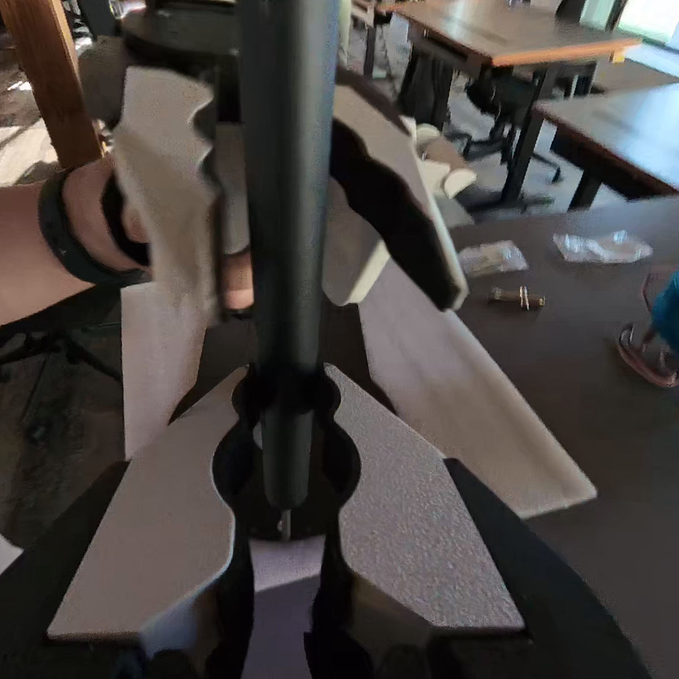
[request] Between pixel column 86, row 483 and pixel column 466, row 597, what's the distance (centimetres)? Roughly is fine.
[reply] about 164 centimetres
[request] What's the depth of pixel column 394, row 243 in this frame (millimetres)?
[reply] about 138 millimetres
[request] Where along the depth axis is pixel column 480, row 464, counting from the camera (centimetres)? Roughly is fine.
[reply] about 30 centimetres
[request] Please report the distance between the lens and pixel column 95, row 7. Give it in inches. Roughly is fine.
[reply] about 89 inches
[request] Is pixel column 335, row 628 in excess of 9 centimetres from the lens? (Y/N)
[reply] Y
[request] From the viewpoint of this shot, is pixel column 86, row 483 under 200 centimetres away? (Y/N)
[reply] Y
